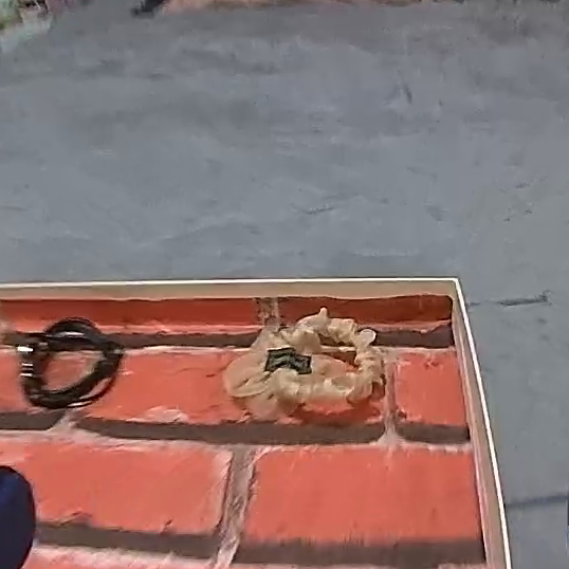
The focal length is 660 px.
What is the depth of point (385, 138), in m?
0.684
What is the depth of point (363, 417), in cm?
35.7
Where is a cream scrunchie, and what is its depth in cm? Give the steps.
Pixel: (345, 367)
Edges: (223, 376), (379, 350)
Size in pixels = √((379 - 223)² + (376 - 350)²) = 158 px
True size ≈ 9.0 cm
Depth = focal length · true size / size in pixels = 660 · 9.0 / 158 = 37.6 cm
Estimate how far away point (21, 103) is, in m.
0.933
